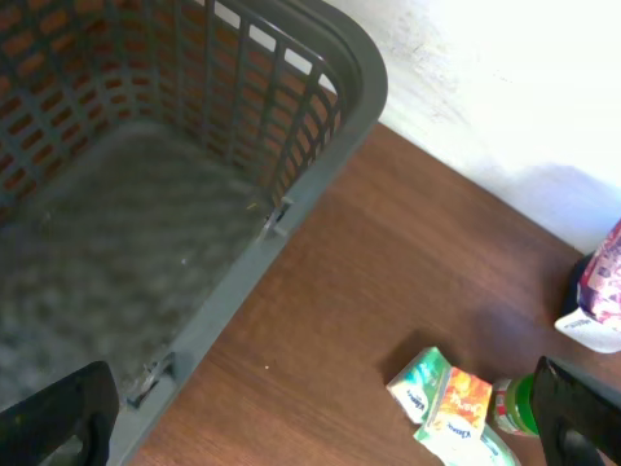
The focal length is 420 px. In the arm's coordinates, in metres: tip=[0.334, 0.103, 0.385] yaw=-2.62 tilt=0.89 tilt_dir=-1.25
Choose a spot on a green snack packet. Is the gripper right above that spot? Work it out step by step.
Green snack packet: pixel (413, 387)
Spot straight below the gripper: (238, 410)
Error right in the picture ≈ 0.190 m
Error up in the picture ≈ 0.025 m
Picture right, in the arm's axes = (cos(yaw), sin(yaw)) = (cos(-2.62), sin(-2.62)) = (-0.867, -0.498)
Picture up, in the arm's axes = (-sin(yaw), cos(yaw)) = (0.498, -0.867)
Move = error right · picture right + error up · picture up = 0.190 · (-0.867, -0.498) + 0.025 · (0.498, -0.867) = (-0.152, -0.116) m
New position = tip + move = (0.334, 0.103) + (-0.152, -0.116) = (0.182, -0.013) m
Length of the move = √((-0.152)² + (-0.116)²) = 0.191 m
Lined up (within 0.02 m)? 0.191 ≥ 0.02, so no
